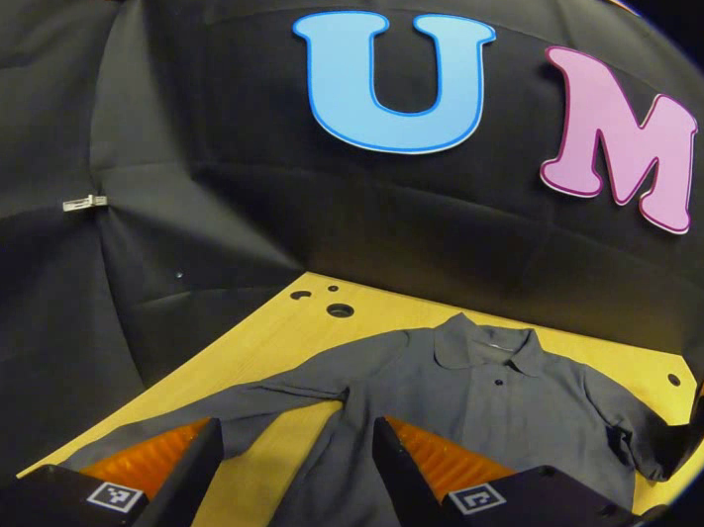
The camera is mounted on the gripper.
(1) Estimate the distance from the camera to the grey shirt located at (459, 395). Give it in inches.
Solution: 15.2in
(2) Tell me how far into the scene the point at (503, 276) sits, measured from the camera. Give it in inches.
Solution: 22.5in
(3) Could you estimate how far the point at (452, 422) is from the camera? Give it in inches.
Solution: 13.0in
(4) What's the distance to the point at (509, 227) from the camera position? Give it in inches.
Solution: 20.0in
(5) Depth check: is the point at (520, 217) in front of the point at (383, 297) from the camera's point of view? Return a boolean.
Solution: true
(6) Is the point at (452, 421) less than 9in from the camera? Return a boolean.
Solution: false
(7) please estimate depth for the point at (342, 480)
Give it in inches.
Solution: 9.6in
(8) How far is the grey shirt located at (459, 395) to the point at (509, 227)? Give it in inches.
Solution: 12.7in
